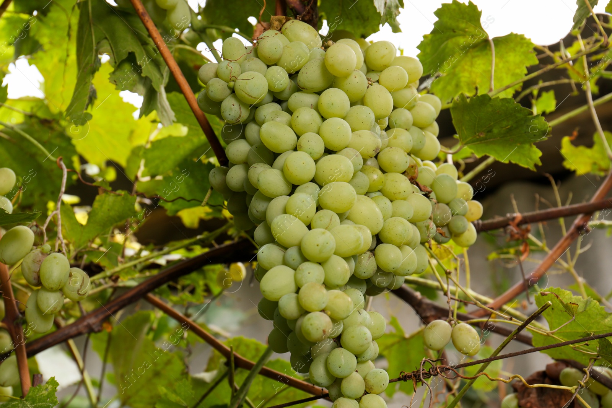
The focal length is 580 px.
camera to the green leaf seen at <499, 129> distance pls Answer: around 40.0 centimetres
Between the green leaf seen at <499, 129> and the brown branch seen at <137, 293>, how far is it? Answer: around 29.8 centimetres
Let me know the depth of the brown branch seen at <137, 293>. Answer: around 45.7 centimetres
